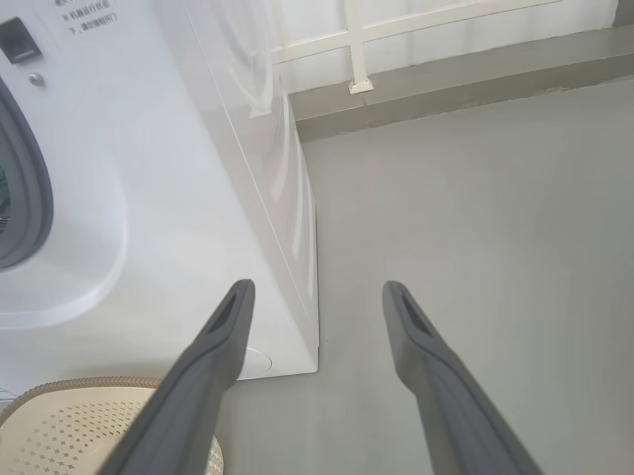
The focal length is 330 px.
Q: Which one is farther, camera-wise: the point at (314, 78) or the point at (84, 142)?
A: That's the point at (314, 78).
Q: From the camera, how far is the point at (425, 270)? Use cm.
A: Approximately 59.0 cm.
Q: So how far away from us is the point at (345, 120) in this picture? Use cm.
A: The depth is 102.4 cm.
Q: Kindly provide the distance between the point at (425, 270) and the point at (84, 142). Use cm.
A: The distance is about 52.5 cm.
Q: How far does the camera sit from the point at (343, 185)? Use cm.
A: The point at (343, 185) sits about 84.2 cm away.
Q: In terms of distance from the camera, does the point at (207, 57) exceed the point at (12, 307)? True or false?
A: false
